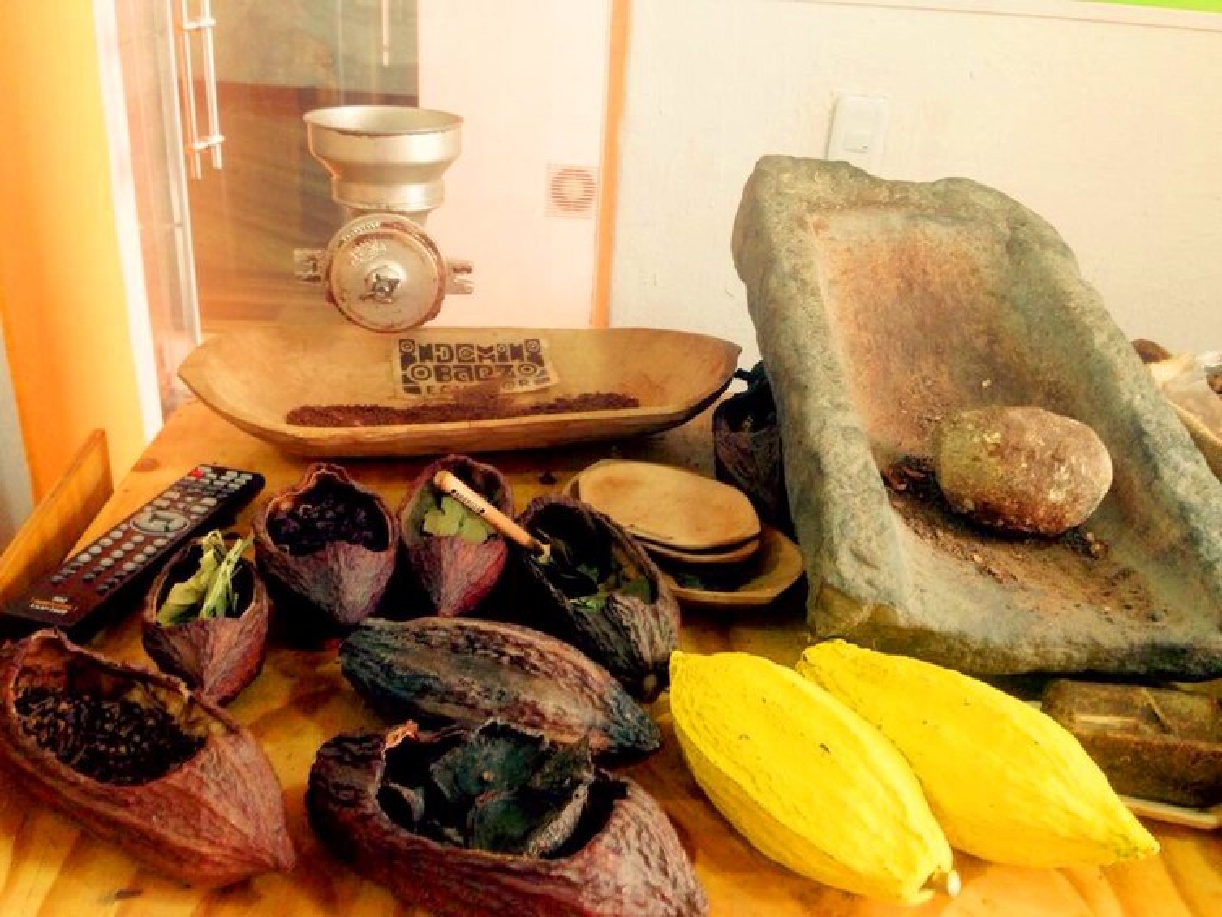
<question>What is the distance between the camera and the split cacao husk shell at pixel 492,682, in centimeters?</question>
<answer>Roughly 80.8 centimeters from the viewpoint.</answer>
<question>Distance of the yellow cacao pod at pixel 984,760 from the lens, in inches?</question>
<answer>Its depth is about 30.3 inches.</answer>
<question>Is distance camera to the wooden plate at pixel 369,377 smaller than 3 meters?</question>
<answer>yep</answer>
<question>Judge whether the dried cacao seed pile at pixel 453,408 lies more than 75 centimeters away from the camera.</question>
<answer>yep</answer>
